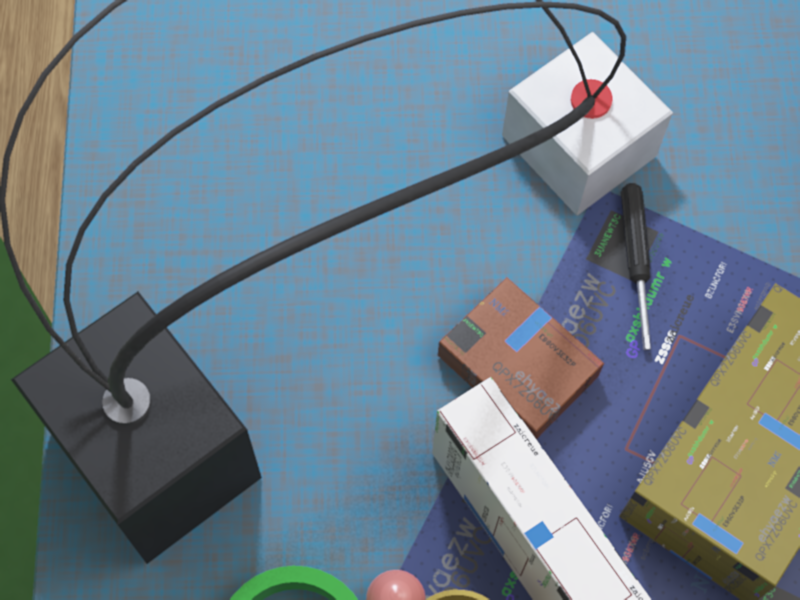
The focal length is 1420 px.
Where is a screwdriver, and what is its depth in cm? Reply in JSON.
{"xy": [637, 249], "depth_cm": 98.1}
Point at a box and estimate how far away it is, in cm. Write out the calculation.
Position in the image: (521, 355)
Edge pixels: (469, 314), (570, 404)
Span in the image = √((570 - 469)² + (404 - 314)²) = 135 px
Physical span ≈ 9.0 cm
Depth = focal length × physical span / span in the image = 1420 × 9.0 / 135 = 94.7 cm
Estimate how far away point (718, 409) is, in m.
0.884
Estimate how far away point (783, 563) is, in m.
0.848
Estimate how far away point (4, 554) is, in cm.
147.8
